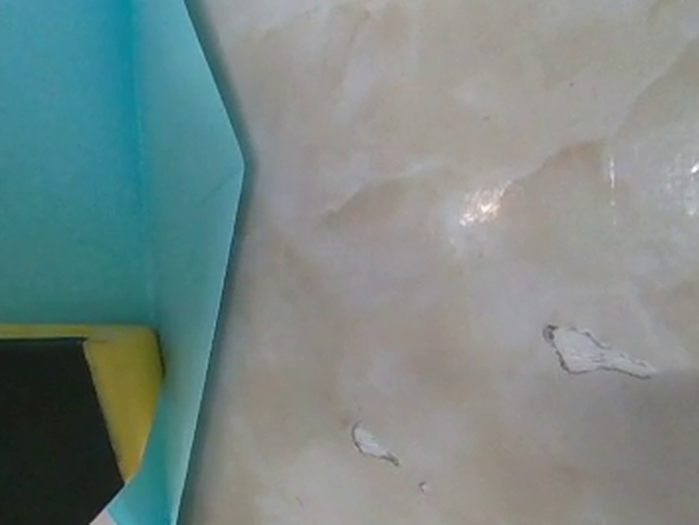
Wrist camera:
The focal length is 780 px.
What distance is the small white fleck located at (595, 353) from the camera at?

It's 11.7 centimeters away.

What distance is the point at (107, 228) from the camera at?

It's 19.0 centimeters away.

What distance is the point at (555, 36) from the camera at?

It's 11.3 centimeters away.

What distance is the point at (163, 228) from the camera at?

It's 19.2 centimeters away.

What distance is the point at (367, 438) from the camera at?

It's 15.4 centimeters away.

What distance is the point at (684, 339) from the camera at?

It's 10.7 centimeters away.

